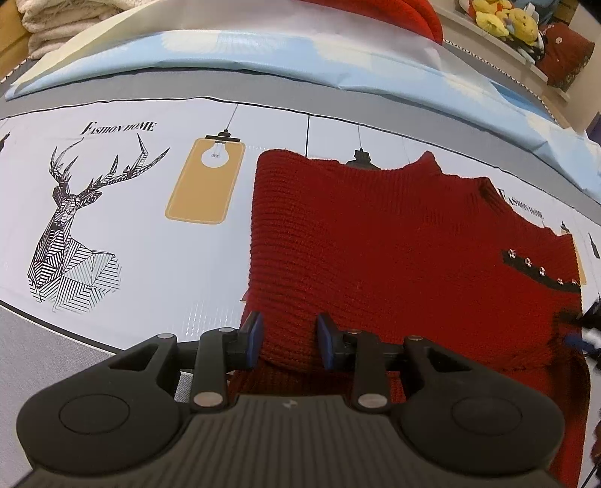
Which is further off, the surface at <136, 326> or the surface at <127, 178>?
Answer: The surface at <127, 178>.
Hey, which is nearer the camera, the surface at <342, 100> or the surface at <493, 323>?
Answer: The surface at <493, 323>.
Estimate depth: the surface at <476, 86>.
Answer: 19.0 inches.
